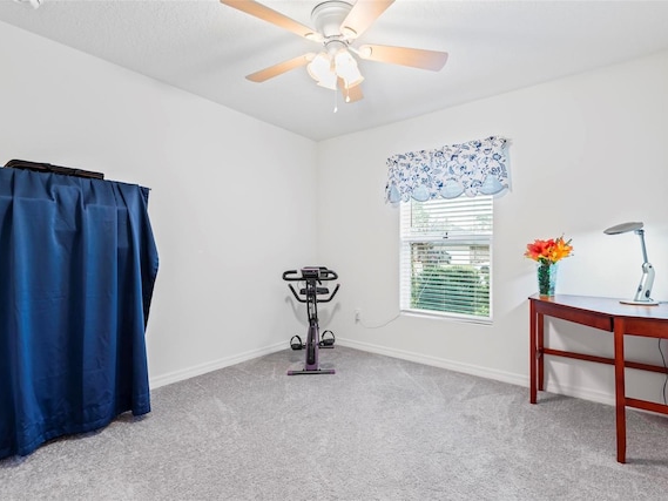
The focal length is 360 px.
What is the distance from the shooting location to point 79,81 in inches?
98.0

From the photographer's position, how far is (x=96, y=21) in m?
2.16

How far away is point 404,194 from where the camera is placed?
11.4 ft

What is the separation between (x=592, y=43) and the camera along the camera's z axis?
2.20 m

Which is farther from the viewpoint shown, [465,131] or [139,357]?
[465,131]

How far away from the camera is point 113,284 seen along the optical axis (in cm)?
223

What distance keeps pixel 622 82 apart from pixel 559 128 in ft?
1.47

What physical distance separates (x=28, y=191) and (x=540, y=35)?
3078 millimetres

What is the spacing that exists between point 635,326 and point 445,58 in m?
1.70

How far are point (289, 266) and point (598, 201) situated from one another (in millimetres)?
2870

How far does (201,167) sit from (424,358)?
8.87ft

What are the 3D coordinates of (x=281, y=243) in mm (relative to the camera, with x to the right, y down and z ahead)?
(-568, -76, 3883)

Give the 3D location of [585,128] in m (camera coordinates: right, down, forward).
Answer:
(1.84, -0.89, 2.53)

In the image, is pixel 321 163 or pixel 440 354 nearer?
pixel 440 354

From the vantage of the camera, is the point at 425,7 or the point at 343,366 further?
the point at 343,366

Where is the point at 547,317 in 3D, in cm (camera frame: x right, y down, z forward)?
(166, 52, 270)

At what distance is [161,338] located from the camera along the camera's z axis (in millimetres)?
2902

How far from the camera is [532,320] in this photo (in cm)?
247

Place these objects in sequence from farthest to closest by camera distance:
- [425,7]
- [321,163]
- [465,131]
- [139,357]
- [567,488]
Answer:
[321,163], [465,131], [139,357], [425,7], [567,488]

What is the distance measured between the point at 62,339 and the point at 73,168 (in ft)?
3.63

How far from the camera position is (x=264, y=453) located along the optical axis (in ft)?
6.31

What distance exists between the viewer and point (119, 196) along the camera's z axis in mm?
2345

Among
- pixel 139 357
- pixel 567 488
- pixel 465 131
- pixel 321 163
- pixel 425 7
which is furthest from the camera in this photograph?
pixel 321 163
